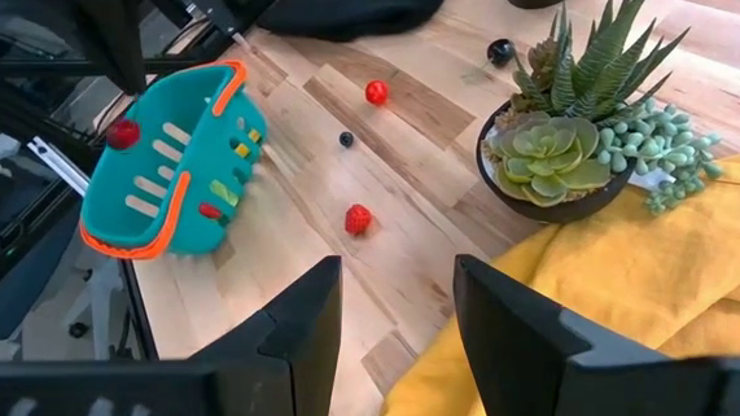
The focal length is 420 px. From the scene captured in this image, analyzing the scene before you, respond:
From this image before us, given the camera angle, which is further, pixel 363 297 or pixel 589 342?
pixel 363 297

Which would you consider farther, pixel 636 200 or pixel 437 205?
pixel 437 205

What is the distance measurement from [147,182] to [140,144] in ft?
0.16

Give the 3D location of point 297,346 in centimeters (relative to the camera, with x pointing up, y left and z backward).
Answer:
(-2.1, 1.1, -6.2)

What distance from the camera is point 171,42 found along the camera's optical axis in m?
0.78

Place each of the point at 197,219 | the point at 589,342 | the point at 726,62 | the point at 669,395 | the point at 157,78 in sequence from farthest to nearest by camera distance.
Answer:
1. the point at 157,78
2. the point at 197,219
3. the point at 726,62
4. the point at 589,342
5. the point at 669,395

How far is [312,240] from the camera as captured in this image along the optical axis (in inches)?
16.37

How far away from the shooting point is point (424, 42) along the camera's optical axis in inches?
18.39

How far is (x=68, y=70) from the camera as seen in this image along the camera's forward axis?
0.57 meters

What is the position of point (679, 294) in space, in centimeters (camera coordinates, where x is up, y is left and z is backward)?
(-5.0, -17.8, -24.2)

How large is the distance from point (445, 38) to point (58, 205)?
66.8 centimetres

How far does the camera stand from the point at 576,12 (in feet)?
1.29

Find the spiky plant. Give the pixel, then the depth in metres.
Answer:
[585, 80], 0.247 metres

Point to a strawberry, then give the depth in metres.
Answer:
[358,219], 0.383 metres

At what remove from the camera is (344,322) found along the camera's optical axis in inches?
14.24

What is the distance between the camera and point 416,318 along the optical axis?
0.34 m

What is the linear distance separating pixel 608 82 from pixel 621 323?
14.2 cm

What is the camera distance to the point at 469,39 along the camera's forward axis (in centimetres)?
43.8

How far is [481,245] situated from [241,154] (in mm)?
290
